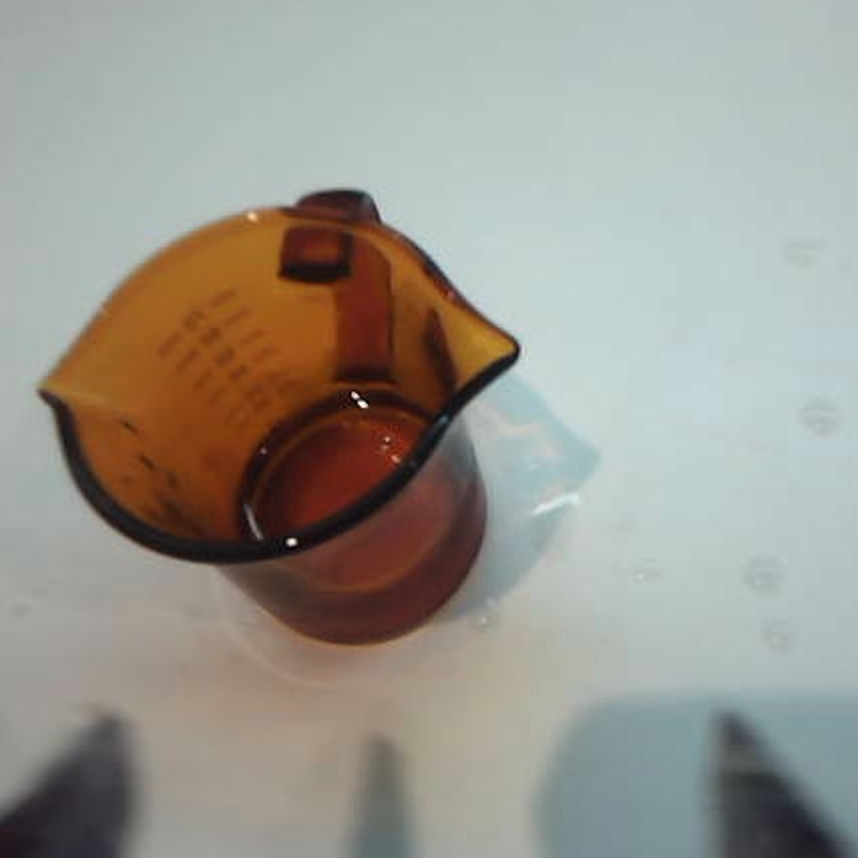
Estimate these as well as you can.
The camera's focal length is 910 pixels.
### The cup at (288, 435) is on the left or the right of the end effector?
left

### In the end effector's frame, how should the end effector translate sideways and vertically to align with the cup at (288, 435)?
left 1.5 inches, down 1.0 inches

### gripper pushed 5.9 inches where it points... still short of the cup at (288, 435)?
nope

